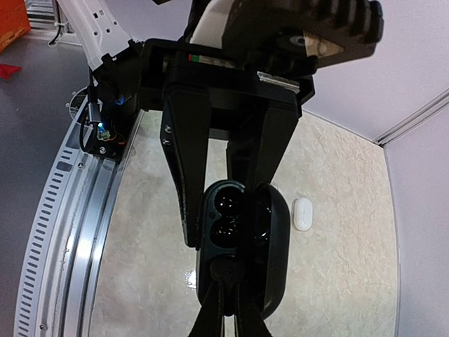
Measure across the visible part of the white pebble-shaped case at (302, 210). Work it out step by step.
Physical span ≈ 6.8 cm
Endpoints: (302, 196), (302, 231)
Span in pixels = 231 − 196 = 35 px
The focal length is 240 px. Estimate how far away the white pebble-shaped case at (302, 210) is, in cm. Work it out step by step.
Distance from the camera = focal length × physical span / span in pixels = 240 × 6.8 / 35 = 46.6 cm
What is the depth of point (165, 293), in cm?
32.5
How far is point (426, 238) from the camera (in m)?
0.47
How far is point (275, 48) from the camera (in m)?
0.07
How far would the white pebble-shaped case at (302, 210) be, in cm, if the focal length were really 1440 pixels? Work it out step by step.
Distance from the camera = focal length × physical span / span in pixels = 1440 × 6.8 / 35 = 279.8 cm
